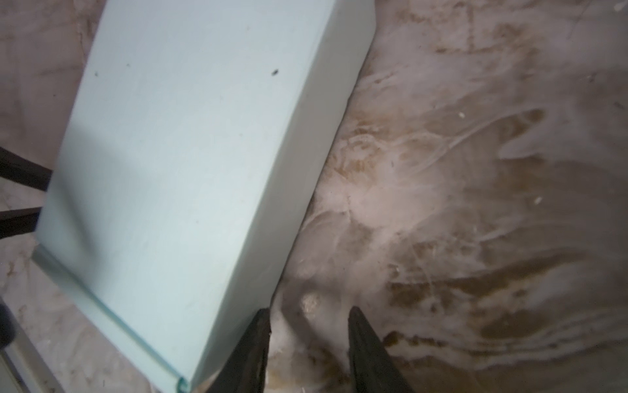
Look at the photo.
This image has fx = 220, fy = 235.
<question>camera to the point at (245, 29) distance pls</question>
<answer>It's 7.8 cm away.</answer>
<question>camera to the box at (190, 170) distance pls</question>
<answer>It's 8.0 cm away.</answer>
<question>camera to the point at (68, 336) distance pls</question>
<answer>It's 15.2 cm away.</answer>
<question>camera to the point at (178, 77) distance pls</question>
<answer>It's 8.6 cm away.</answer>
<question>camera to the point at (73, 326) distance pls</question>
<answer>It's 15.1 cm away.</answer>
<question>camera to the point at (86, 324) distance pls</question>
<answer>It's 14.8 cm away.</answer>
